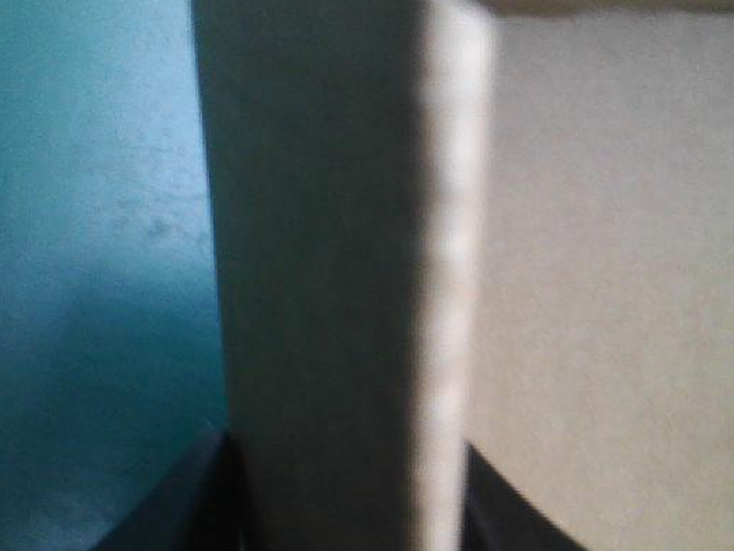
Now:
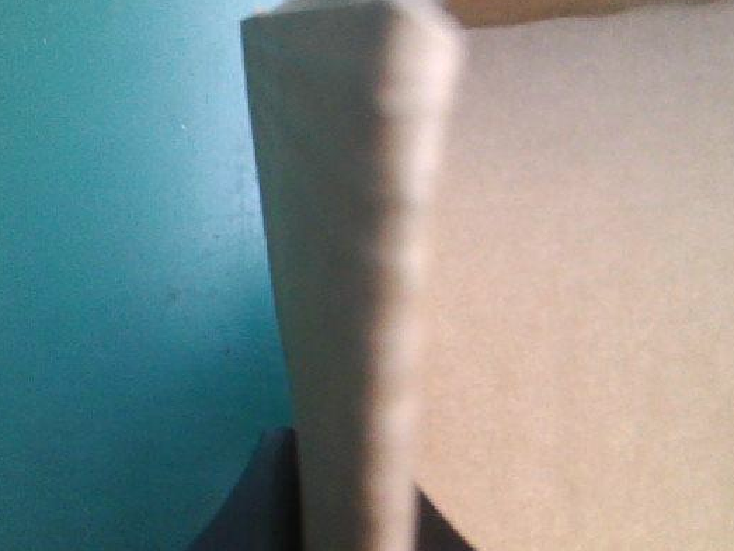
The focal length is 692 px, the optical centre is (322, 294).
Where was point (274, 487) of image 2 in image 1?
on the gripper
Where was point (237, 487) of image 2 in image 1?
on the gripper
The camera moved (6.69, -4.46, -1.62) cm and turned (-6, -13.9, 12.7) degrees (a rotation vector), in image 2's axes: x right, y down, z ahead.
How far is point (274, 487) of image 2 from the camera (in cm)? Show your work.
In image 1: it moves with the camera, so can't triangulate
Depth ≈ 9.3 cm
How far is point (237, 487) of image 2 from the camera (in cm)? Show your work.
In image 1: it moves with the camera, so can't triangulate
Depth ≈ 9.3 cm
